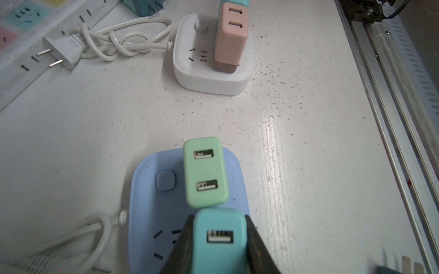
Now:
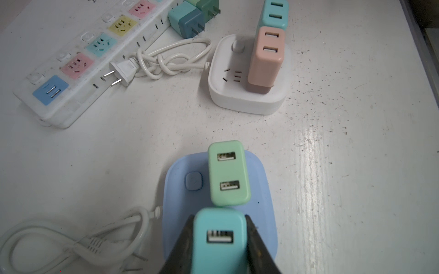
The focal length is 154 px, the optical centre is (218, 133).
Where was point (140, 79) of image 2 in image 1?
[89, 61]
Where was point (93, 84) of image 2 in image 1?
[21, 65]
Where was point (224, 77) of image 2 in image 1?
[190, 57]
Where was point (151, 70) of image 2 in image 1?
[103, 50]
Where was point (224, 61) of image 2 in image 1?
[188, 40]
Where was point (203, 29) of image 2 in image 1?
[161, 7]
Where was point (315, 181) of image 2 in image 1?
[280, 151]
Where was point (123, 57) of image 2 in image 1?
[63, 33]
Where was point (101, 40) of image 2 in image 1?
[27, 10]
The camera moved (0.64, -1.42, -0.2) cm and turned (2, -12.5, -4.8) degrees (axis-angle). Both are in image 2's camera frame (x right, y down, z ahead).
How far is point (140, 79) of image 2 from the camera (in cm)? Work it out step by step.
In image 1: (89, 61)
Lens distortion: small
Without the rotation = (89, 61) rotated by (-2, 12.5, 4.8) degrees = (144, 69)
Disparity in y = 69 - 79 = -10 px
Pixels from centre = 69 - 133 = -64 px
Depth = (focal length * move down - pixels from centre * move ahead) / disparity = (154 * (-1.42) - (-64) * (-0.2)) / (-10) = (-218.68 - 12.8) / (-10) = -231.48 / (-10) = 23.1 cm
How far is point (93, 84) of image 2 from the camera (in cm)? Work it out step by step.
In image 1: (21, 65)
Lens distortion: small, but non-square pixels can throw off triangulation
Depth: about 20.7 cm
